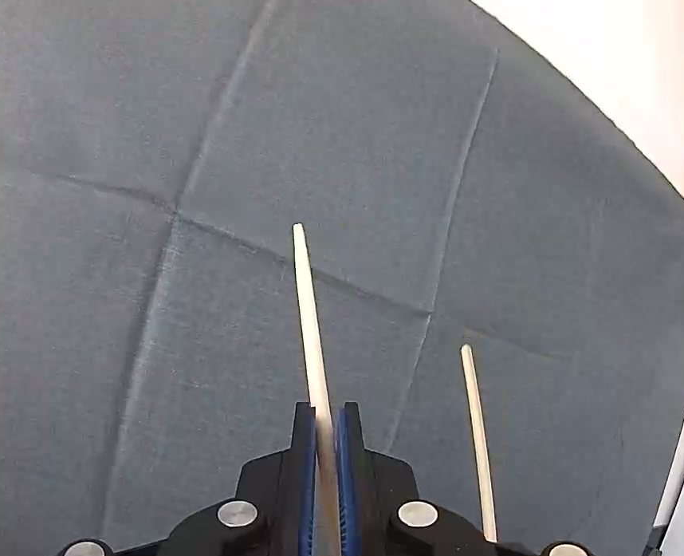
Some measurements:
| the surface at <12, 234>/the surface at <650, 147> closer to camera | the surface at <12, 234> |
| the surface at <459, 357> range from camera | 40.3 cm |
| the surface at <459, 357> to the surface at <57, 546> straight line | 35.0 cm |
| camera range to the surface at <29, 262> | 25.8 cm |
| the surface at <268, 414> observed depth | 32.9 cm |
